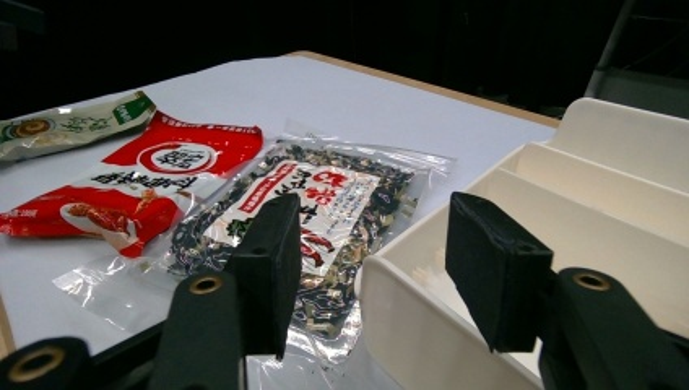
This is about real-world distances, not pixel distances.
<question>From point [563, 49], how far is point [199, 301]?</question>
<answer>Around 223.6 centimeters.</answer>
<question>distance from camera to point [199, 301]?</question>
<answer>Around 6.3 centimeters.</answer>
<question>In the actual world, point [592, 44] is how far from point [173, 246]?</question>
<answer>Around 213.7 centimeters.</answer>
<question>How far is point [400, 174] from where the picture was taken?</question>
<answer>Around 32.3 centimeters.</answer>
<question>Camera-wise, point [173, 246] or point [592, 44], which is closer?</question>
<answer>Point [173, 246].</answer>
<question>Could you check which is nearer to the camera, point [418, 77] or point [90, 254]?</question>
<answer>Point [90, 254].</answer>
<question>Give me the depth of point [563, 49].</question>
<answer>Around 181.3 centimeters.</answer>
